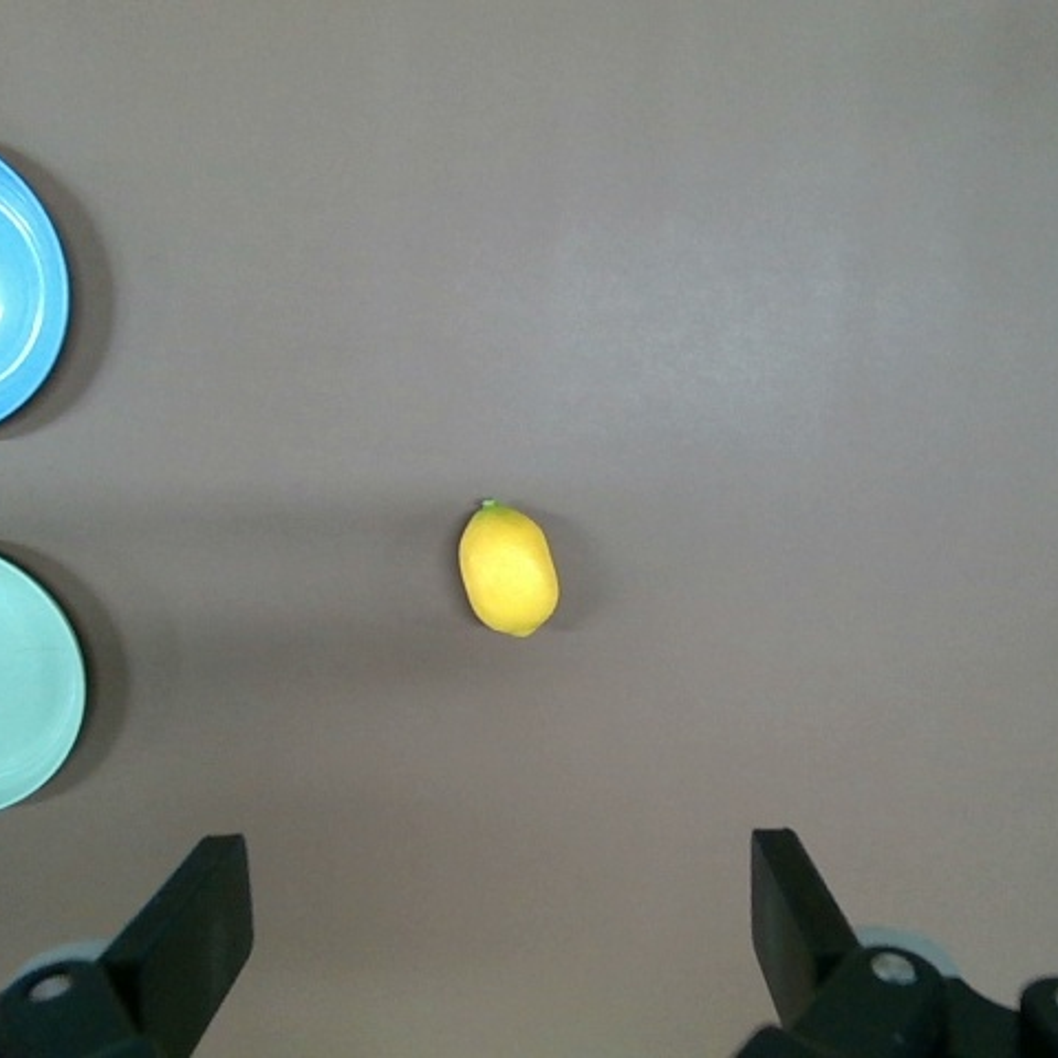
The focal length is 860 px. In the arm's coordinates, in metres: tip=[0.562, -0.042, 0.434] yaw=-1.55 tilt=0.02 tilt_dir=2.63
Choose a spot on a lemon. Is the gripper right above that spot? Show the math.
Lemon: pixel (505, 560)
Spot straight below the gripper: (541, 545)
Offset right in the picture ≈ -0.023 m
Offset up in the picture ≈ -0.008 m
Picture right, in the arm's axes = (cos(yaw), sin(yaw)) = (cos(-1.55), sin(-1.55)) = (0.021, -1.000)
Picture up, in the arm's axes = (-sin(yaw), cos(yaw)) = (1.000, 0.021)
Move = offset right × picture right + offset up × picture up = -0.023 × (0.021, -1.000) + (-0.008) × (1.000, 0.021) = (-0.008, 0.023) m
Target = tip + move = (0.562, -0.042) + (-0.008, 0.023) = (0.554, -0.019) m
Distance to move = √((-0.008)² + 0.023²) = 0.024 m
Lined up (within 0.02 m)? 0.024 ≥ 0.02, so no
